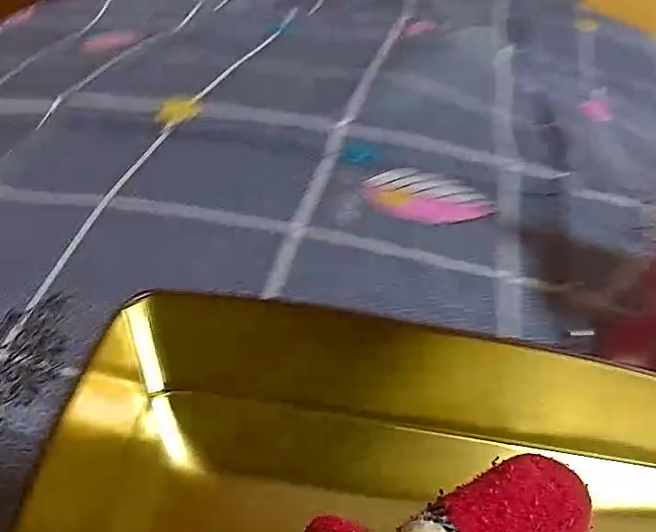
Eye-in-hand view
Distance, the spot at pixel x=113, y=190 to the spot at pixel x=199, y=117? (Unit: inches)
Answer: around 3.4 in
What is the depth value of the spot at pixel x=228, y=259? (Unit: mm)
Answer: around 252 mm
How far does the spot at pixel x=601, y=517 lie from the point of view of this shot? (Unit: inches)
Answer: around 6.6 in
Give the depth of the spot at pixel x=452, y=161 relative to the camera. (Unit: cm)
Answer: around 33.1 cm
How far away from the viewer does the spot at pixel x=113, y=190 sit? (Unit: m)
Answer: around 0.287 m
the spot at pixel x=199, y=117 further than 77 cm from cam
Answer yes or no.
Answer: no
